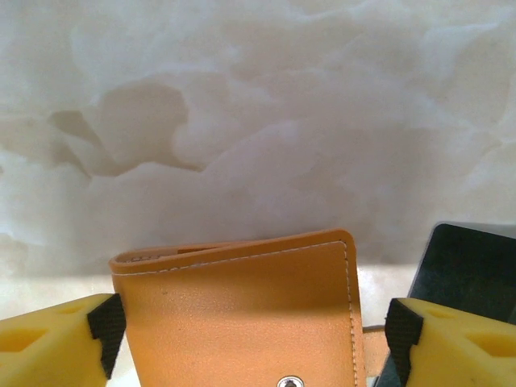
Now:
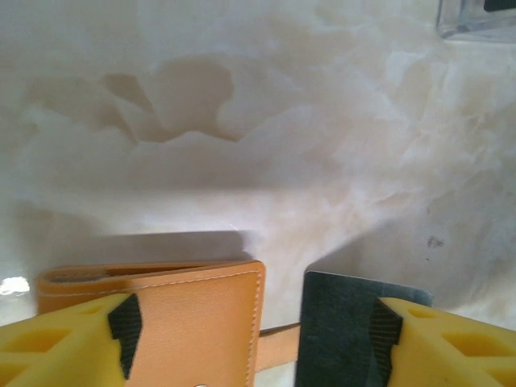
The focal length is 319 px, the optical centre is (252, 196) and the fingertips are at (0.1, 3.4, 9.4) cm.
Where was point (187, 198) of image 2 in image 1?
[149, 234]
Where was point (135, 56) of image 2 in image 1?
[76, 90]
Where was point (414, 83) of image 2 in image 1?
[479, 69]
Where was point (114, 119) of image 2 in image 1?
[66, 156]
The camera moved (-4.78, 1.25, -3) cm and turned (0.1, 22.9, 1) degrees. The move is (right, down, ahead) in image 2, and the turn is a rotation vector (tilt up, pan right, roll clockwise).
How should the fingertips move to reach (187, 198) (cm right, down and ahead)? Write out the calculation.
Match in image 1: (149, 234)
Lens distortion: small
Without the rotation = (149, 234) rotated by (-0.1, -22.9, -1) degrees = (-22, 248)
Disparity in x = -22 - 187 = -209 px
Pixels from centre = -22 - 252 = -274 px
Depth = (focal length * move right - pixels from centre * move ahead) / disparity = (319 * (-4.78) - (-274) * (-3)) / (-209) = (-1524.82 - 822) / (-209) = -2346.82 / (-209) = 11.2 cm
Right of the camera = (x - centre x) * depth / focal length = (187 - 252) * 11.2 / 319 = -2.3 cm
Down from the camera = (y - centre y) * depth / focal length = (198 - 196) * 11.2 / 319 = 0.1 cm
From the fingertips = (right, down, depth) - fingertips = (-2.3, 0.1, 11.2) - (0.1, 3.4, 9.4) = (-2.4, -3.3, 1.8) cm
Between the fingers? no
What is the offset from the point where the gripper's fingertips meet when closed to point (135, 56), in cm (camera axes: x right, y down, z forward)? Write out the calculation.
Match in image 1: (76, 90)
Lens distortion: small
Without the rotation = (76, 90) rotated by (-0.1, -22.9, -1) degrees = (-156, 52)
Disparity in x = -156 - 135 = -291 px
Pixels from centre = -156 - 252 = -408 px
Depth = (focal length * move right - pixels from centre * move ahead) / disparity = (319 * (-4.78) - (-408) * (-3)) / (-291) = (-1524.82 - 1224) / (-291) = -2748.82 / (-291) = 9.4 cm
Right of the camera = (x - centre x) * depth / focal length = (135 - 252) * 9.4 / 319 = -3.4 cm
Down from the camera = (y - centre y) * depth / focal length = (56 - 196) * 9.4 / 319 = -4.1 cm
From the fingertips = (right, down, depth) - fingertips = (-3.4, -4.1, 9.4) - (0.1, 3.4, 9.4) = (-3.5, -7.5, 0.0) cm
Between the fingers? no
